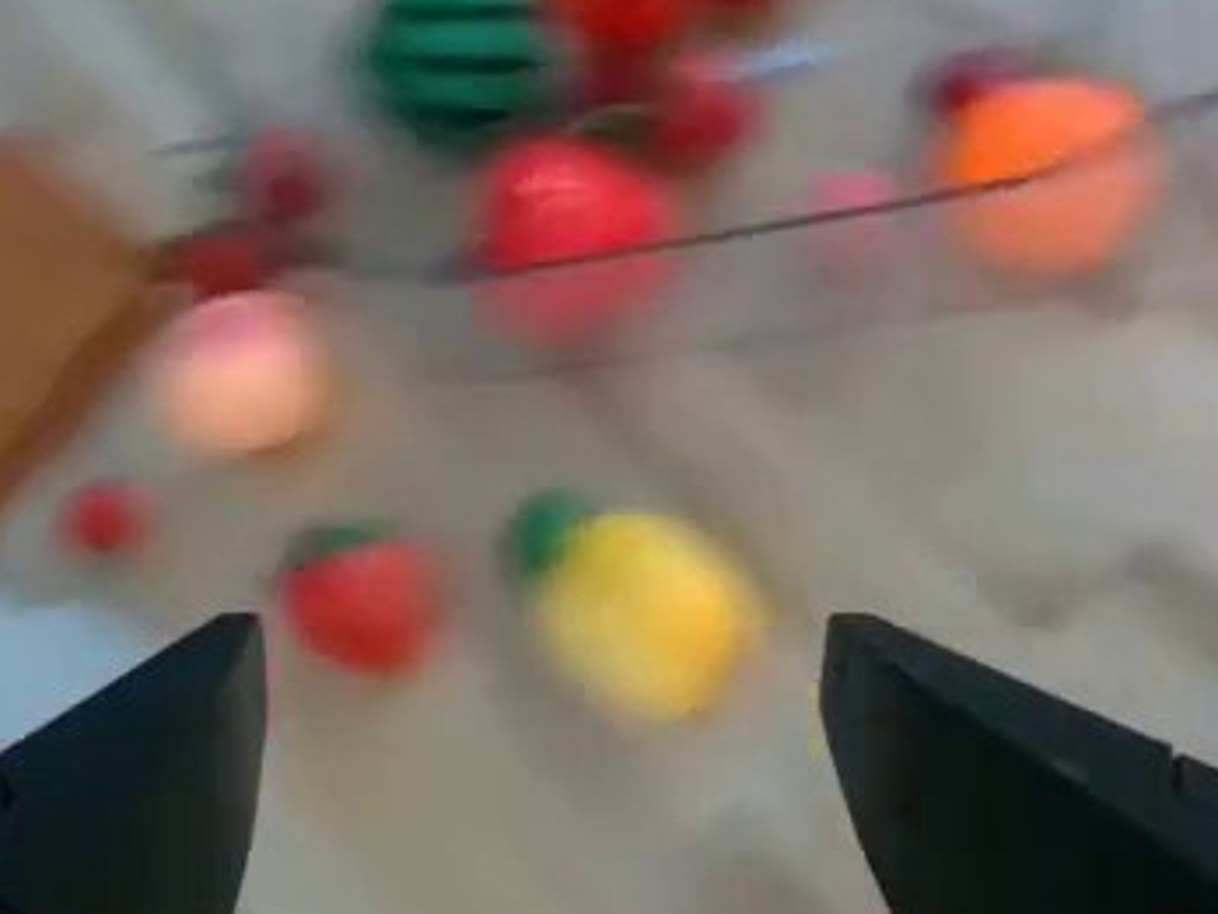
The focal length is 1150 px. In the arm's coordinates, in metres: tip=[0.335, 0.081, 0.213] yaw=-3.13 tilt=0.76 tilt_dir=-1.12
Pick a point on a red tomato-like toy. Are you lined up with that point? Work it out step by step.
Red tomato-like toy: at (358, 583)
Going straight down, the gripper lands at: (819, 781)
Error right in the image ≈ -0.115 m
Error up in the image ≈ 0.054 m
Image right, in the arm's axes = (cos(yaw), sin(yaw)) = (cos(-3.13), sin(-3.13)) = (-1.000, -0.012)
Image up, in the arm's axes = (-sin(yaw), cos(yaw)) = (0.012, -1.000)
Move = error right × image right + error up × image up = -0.115 × (-1.000, -0.012) + 0.054 × (0.012, -1.000) = (0.116, -0.053) m
New position = tip + move = (0.335, 0.081) + (0.116, -0.053) = (0.451, 0.028) m
Distance to move = √(0.116² + (-0.053)²) = 0.128 m
Lined up (within 0.02 m)? 0.128 ≥ 0.02, so no
